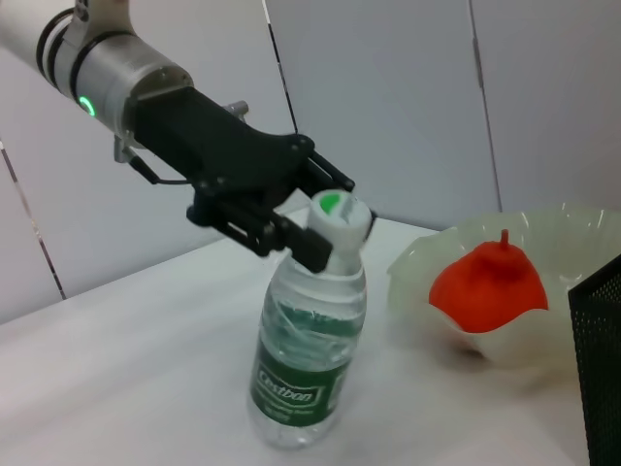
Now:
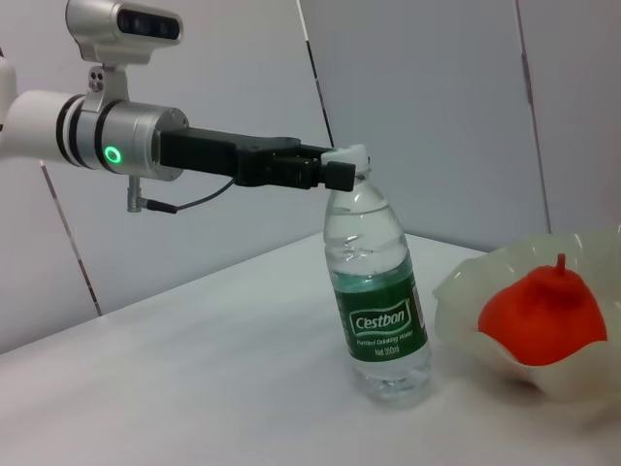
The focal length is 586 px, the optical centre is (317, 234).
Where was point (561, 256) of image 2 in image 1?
[504, 232]
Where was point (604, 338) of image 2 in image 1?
[545, 307]
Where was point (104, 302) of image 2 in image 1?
[68, 288]
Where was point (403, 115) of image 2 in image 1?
[362, 99]
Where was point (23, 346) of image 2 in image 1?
out of view
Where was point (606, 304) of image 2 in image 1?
[549, 277]
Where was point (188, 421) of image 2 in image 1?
[152, 397]
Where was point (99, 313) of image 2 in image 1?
[62, 297]
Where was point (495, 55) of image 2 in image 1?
[447, 41]
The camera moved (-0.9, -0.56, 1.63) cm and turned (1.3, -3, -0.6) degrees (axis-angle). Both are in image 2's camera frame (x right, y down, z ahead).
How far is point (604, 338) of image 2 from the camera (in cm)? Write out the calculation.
Match in image 1: (545, 307)
Lens distortion: small
Without the rotation = (545, 307) rotated by (-1.3, 3, 0.6) degrees = (581, 325)
Parallax in x = 581 − 604 = -23 px
Pixels from centre = 581 − 317 = 264 px
Depth = (focal length × move right − pixels from centre × move ahead) / parallax = (586 × (-0.9) − 264 × 1.63) / (-23) = (-527.4 − 430.32) / (-23) = -957.72 / (-23) = 41.6 cm
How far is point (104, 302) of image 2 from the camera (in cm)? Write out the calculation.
Match in image 1: (68, 288)
Lens distortion: small
Without the rotation = (68, 288) rotated by (-1.3, 3, 0.6) degrees = (102, 298)
Parallax in y = 298 − 302 = -4 px, too small to triangulate
Depth ≈ 80.1 cm
